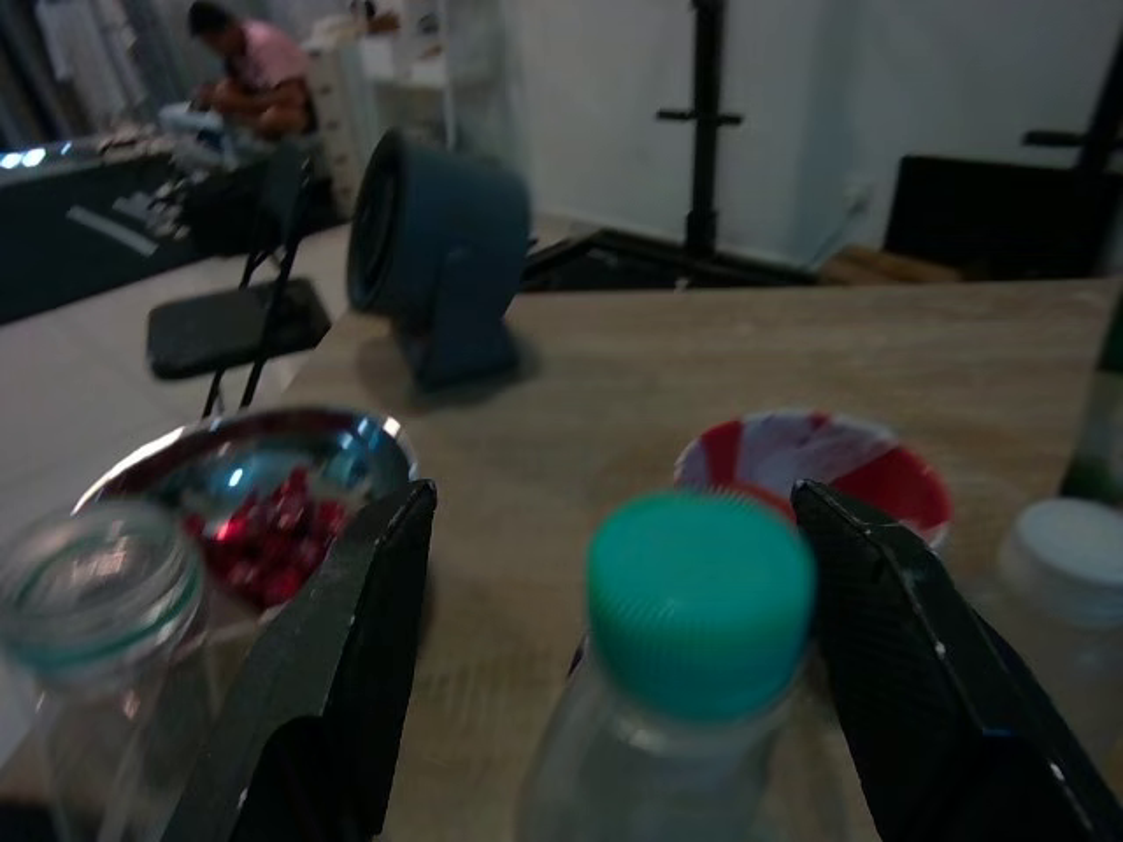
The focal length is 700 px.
[request] For my lab report, what is the width of the teal ribbed cap? In cm, please. Spell it out.
[reply] Three centimetres.
[request] Estimate how far from the lens the teal ribbed cap is. In cm, please. Spell it out.
[reply] Nine centimetres.
[request] Estimate depth: the bottle located at [672, 744]. In cm, please. Spell it out.
[reply] Nine centimetres.
